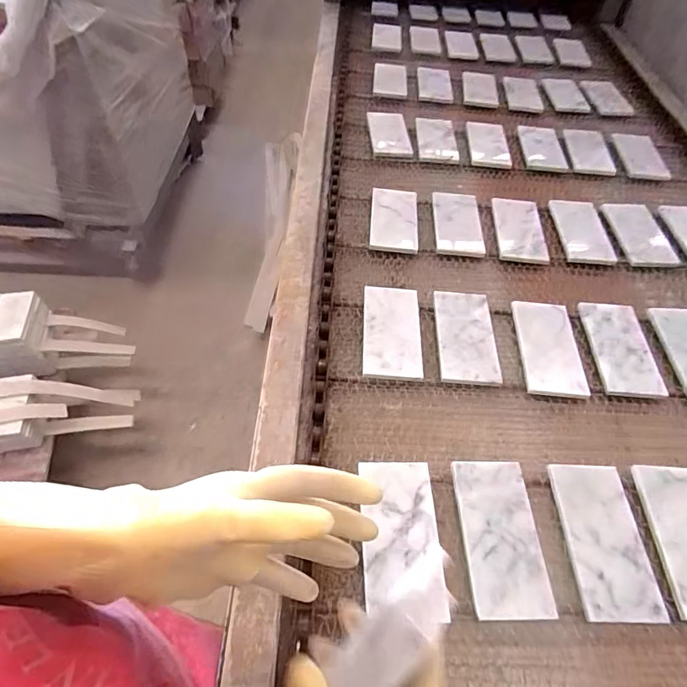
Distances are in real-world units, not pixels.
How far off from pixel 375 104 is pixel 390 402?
2.842ft

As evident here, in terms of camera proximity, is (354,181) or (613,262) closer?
(613,262)

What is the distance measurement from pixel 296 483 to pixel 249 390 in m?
1.28

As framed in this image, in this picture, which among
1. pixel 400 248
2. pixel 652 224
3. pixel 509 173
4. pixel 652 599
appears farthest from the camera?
pixel 509 173

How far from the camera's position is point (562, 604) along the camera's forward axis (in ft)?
1.52

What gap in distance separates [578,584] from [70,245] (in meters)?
1.87

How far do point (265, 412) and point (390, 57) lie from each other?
3.901 ft

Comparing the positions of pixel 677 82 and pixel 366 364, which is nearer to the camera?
pixel 366 364

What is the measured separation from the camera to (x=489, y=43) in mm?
1391

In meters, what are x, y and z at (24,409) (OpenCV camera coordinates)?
(-0.778, 0.161, 1.121)

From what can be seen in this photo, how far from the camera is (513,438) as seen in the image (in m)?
0.58

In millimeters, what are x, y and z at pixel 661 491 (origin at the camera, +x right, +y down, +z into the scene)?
(363, 169, 524)

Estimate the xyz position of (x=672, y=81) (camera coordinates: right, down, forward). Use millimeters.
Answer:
(899, -716, 1256)

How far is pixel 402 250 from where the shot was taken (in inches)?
30.47

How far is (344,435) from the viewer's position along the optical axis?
568mm

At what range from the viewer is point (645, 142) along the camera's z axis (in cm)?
101.2

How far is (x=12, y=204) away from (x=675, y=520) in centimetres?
205.4

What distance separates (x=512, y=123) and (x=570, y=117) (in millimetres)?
147

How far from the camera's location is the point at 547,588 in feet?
1.49

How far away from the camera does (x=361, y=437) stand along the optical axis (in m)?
0.57

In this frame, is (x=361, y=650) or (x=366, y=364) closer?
(x=361, y=650)

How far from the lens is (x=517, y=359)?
65.8cm

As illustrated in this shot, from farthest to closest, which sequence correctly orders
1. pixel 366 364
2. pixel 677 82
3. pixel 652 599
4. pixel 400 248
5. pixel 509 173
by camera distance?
pixel 677 82, pixel 509 173, pixel 400 248, pixel 366 364, pixel 652 599
